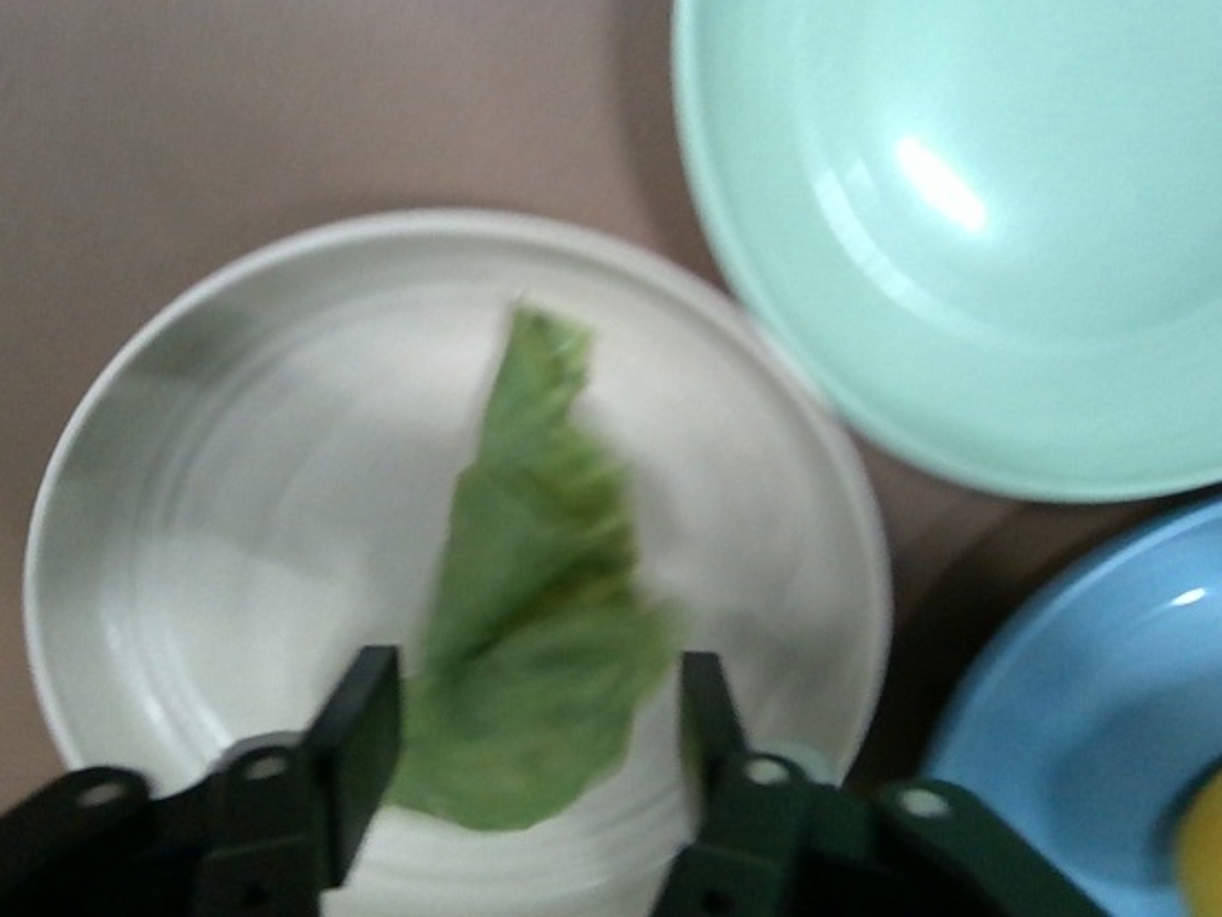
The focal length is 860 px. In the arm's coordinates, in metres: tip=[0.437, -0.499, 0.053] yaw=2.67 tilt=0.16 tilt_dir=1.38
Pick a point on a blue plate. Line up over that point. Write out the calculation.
Blue plate: at (1143, 668)
Spot straight below the gripper: (540, 628)
Offset right in the image ≈ 0.156 m
Offset up in the image ≈ -0.026 m
Image right, in the arm's axes = (cos(yaw), sin(yaw)) = (cos(2.67), sin(2.67)) = (-0.891, 0.454)
Image up, in the arm's axes = (-sin(yaw), cos(yaw)) = (-0.454, -0.891)
Move = offset right × image right + offset up × image up = 0.156 × (-0.891, 0.454) + (-0.026) × (-0.454, -0.891) = (-0.127, 0.094) m
Target = tip + move = (0.437, -0.499) + (-0.127, 0.094) = (0.310, -0.405) m
Length of the move = √((-0.127)² + 0.094²) = 0.158 m
Lined up already (within 0.02 m)? 0.158 ≥ 0.02, so no
